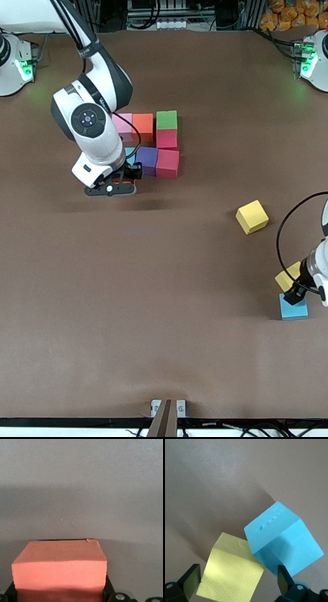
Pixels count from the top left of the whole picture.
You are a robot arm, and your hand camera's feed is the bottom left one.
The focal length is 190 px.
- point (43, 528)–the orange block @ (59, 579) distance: 2.9 inches
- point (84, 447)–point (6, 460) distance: 2.8 inches
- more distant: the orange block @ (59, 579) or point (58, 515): Point (58, 515)
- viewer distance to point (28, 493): 6.9 inches
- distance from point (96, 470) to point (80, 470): 0.5 inches
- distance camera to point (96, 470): 6.7 inches
